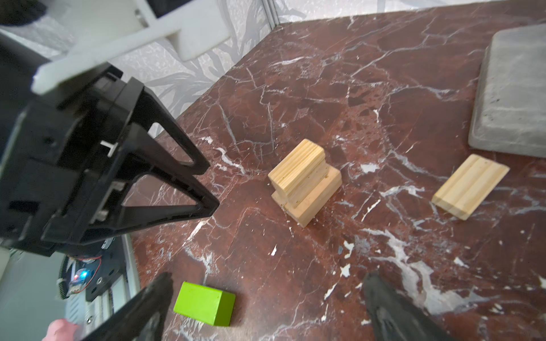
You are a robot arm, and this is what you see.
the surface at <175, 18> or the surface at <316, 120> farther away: The surface at <316, 120>
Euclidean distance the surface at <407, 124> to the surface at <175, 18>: 0.292 m
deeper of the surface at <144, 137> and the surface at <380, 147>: The surface at <380, 147>
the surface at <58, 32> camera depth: 0.447 m
